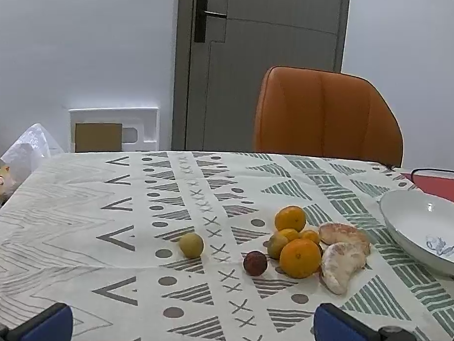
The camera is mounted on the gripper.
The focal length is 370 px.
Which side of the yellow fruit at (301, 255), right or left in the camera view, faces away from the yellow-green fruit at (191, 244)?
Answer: right
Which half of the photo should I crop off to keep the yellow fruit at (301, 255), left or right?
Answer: left
